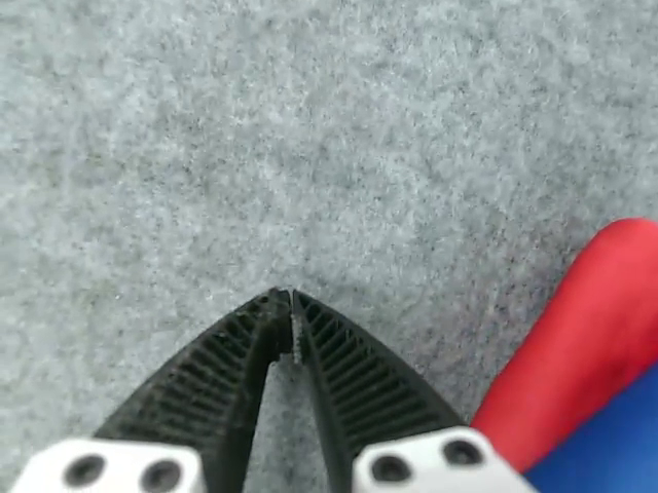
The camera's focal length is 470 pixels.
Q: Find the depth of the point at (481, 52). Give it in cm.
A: 14.7 centimetres
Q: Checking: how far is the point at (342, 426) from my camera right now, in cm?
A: 8.6 centimetres
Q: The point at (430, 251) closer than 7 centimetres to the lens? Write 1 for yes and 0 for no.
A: 0
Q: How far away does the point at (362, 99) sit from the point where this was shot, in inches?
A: 5.6 inches
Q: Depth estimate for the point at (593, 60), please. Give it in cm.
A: 15.1 centimetres
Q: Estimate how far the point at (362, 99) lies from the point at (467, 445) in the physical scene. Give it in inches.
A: 4.0 inches
